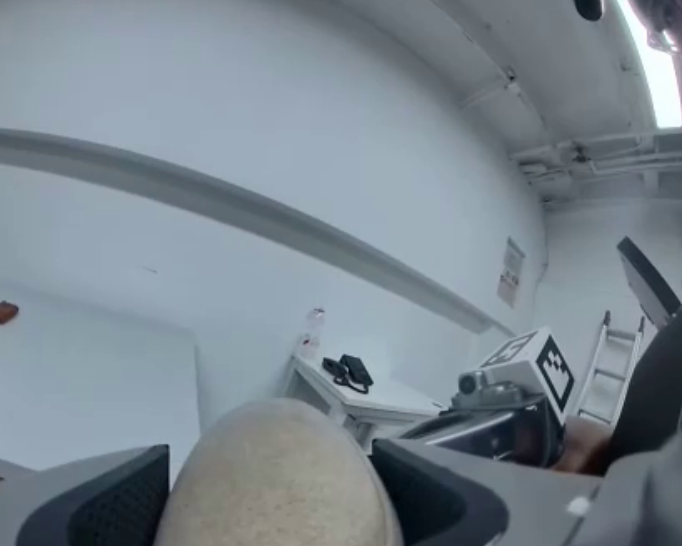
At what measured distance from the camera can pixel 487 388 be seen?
0.218 meters

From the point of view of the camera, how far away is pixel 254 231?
3.956 ft

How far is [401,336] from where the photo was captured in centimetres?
167.9

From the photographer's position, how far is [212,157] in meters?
0.997

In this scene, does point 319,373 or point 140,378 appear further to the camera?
point 319,373

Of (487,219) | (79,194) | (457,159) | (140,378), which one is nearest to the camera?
(140,378)

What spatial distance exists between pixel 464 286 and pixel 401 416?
1.153 m

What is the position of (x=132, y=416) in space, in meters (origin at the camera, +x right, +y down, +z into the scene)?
(-0.355, 0.239, 0.290)

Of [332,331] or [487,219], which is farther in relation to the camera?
[487,219]

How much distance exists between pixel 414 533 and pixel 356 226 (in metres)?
1.338

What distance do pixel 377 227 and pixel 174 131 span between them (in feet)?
3.597

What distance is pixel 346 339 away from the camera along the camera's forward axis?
1.465 meters

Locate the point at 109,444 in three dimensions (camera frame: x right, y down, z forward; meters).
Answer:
(-0.318, 0.231, 0.201)

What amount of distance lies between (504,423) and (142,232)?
1.323 metres

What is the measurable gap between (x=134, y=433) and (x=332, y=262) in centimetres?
123.1

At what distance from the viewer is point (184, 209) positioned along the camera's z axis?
104.1 cm

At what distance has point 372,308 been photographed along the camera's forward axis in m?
1.555

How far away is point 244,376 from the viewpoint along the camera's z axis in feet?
3.826

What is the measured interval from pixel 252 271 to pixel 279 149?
1.969 feet

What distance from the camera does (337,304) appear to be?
56.42 inches

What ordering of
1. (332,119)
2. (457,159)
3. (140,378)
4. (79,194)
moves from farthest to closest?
1. (457,159)
2. (332,119)
3. (79,194)
4. (140,378)

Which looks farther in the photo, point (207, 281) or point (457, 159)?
point (457, 159)

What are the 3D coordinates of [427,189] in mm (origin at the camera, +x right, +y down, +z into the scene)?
(552, -533, 1634)
